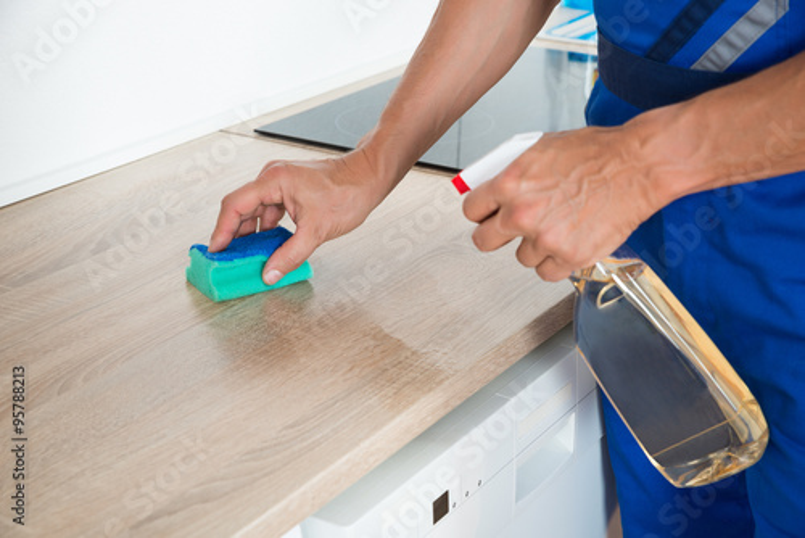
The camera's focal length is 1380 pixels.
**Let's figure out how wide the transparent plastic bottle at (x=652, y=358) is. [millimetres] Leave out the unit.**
86

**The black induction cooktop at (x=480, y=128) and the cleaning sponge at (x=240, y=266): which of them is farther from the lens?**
black induction cooktop

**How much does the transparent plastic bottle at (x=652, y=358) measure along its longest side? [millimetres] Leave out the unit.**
305

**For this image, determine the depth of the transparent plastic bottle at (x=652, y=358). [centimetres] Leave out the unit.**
104.7

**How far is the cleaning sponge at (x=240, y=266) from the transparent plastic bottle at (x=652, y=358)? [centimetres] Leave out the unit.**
33.3

